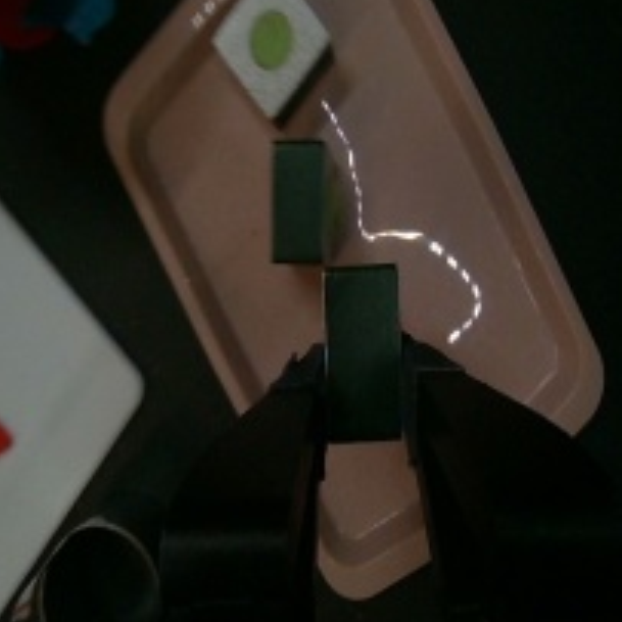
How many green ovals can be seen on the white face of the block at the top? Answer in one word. One
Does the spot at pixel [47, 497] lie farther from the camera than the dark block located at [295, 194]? Yes.
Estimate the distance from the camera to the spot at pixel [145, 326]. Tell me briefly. Approximately 0.235 m.
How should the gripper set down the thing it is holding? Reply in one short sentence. Lower it gently onto a clear, flat spot and open the jaws only once it is resting steadily.
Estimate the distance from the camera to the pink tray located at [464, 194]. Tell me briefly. Looks like 0.216 m.
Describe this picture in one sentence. In dim light, a black gripper holds a dark green block above a pinkish tray containing another dark block and a white piece with a green oval, with part of a white surface off to the left.
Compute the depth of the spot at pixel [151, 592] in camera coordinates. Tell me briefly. 0.237 m, roughly.
